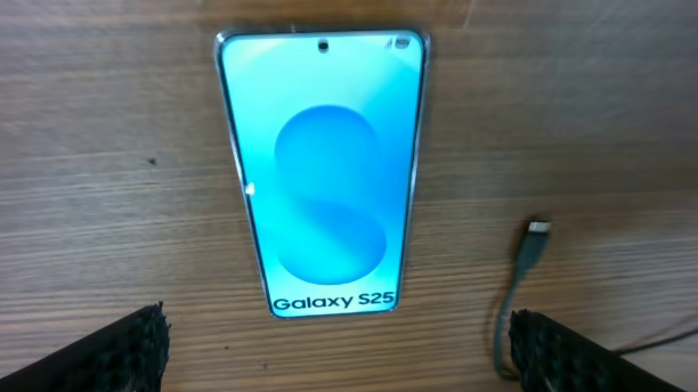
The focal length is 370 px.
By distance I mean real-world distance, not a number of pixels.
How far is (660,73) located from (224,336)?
0.815 feet

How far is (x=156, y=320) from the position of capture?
9.0 cm

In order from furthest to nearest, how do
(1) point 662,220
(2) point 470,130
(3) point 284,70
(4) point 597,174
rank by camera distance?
(1) point 662,220 → (4) point 597,174 → (2) point 470,130 → (3) point 284,70

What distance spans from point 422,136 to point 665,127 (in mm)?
112

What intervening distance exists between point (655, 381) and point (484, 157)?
0.112m

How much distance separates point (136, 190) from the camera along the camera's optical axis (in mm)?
153

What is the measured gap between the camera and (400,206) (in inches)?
6.48

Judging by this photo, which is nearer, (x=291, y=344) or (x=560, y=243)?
(x=560, y=243)

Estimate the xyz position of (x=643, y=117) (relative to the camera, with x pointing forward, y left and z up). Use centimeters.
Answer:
(16.0, -12.8, 3.4)

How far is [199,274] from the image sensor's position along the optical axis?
18.4 cm

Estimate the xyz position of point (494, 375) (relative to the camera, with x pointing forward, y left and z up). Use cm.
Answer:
(28.0, -11.1, -13.7)

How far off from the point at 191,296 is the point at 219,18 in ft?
0.457

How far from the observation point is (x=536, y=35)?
0.134 m

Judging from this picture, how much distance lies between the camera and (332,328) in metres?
0.223

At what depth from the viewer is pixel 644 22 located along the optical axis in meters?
0.136

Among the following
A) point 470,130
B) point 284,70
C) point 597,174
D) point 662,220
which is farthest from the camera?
point 662,220

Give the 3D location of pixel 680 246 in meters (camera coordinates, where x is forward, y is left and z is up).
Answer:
(0.214, -0.194, -0.030)

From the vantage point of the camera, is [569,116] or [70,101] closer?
[70,101]

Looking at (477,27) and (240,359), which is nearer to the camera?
(477,27)

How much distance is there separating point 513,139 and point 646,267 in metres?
0.144

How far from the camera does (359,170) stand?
150 mm

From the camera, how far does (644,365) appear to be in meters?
0.299

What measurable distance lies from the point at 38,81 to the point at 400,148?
0.426ft
